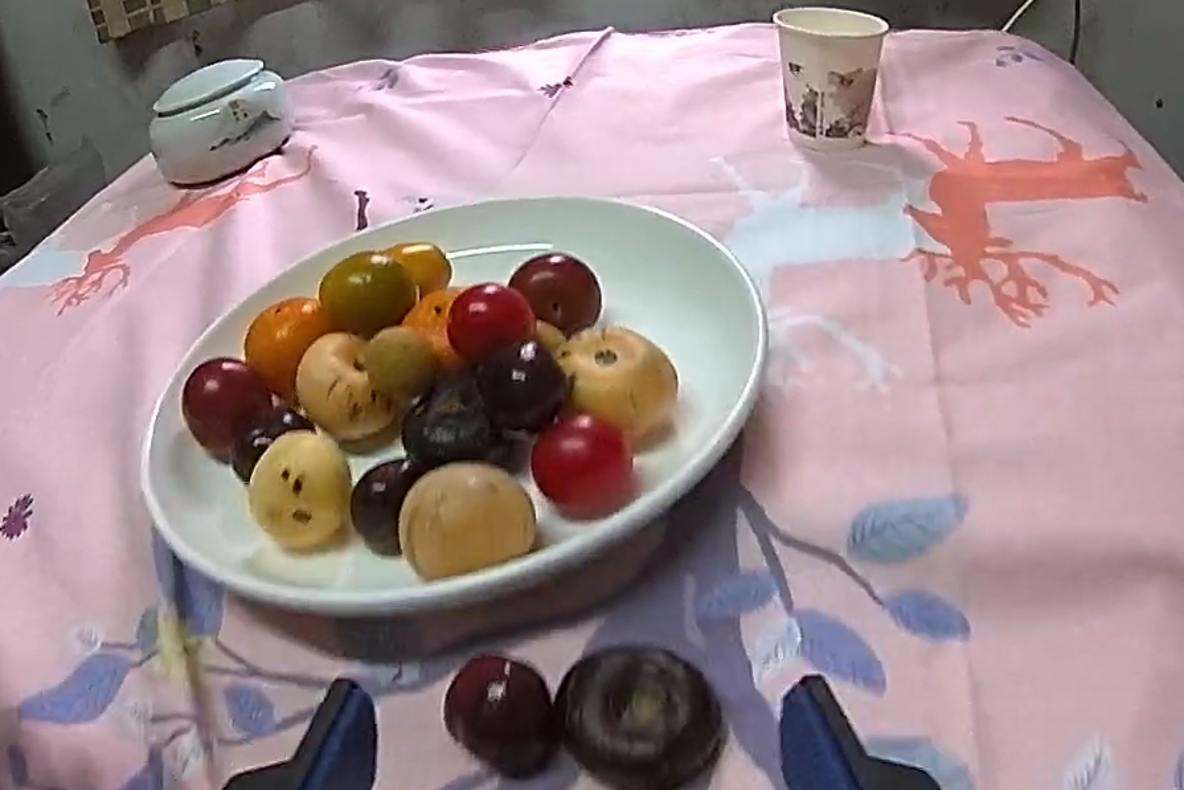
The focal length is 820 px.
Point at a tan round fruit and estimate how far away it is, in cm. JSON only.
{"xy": [463, 515], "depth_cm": 23.8}
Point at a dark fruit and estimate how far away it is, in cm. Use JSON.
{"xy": [500, 712], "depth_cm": 21.0}
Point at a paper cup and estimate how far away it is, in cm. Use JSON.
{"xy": [831, 49], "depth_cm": 41.9}
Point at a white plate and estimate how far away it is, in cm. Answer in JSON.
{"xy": [670, 282], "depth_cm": 35.0}
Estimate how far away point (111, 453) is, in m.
0.360
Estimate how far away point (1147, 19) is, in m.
0.846
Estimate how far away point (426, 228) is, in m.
0.407
